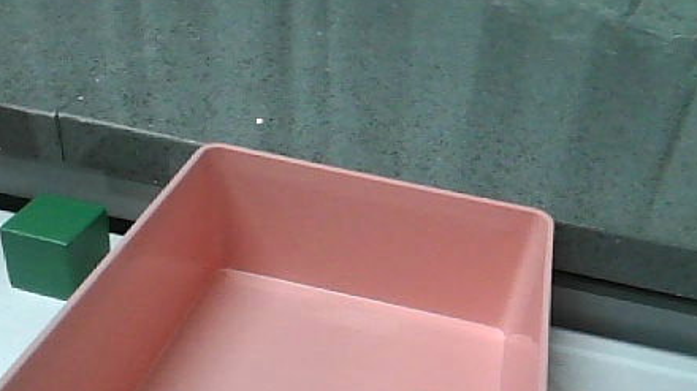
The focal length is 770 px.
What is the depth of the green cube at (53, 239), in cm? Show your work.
Actual size: about 6.6 cm
Edge pixels: (42, 292), (63, 197)
Size in pixels = sqrt((63 - 42)^2 + (292 - 197)^2) = 97 px
Distance = focal length * actual size / size in pixels = 770 * 6.6 / 97 = 52.4 cm
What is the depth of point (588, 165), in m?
0.574
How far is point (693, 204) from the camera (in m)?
0.544
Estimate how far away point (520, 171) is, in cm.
55.2
